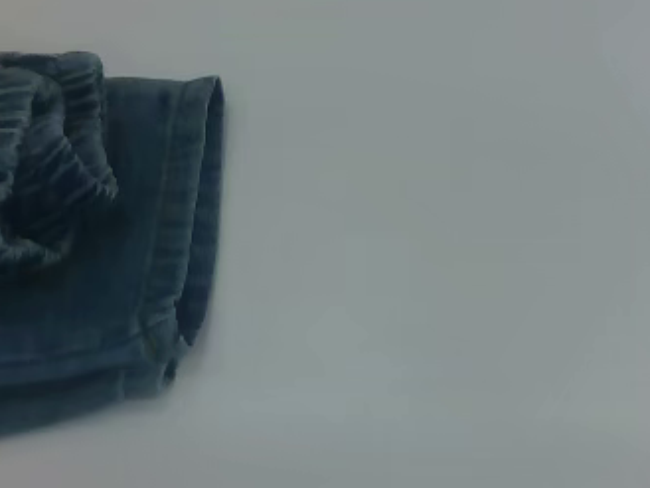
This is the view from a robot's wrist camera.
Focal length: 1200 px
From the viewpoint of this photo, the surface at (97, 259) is 56 cm away.
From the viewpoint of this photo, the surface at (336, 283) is 58 cm away.
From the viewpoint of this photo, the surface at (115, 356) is 52 cm away.
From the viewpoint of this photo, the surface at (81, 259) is 56 cm away.
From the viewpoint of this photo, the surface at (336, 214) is 61 cm away.
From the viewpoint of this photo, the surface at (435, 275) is 58 cm away.
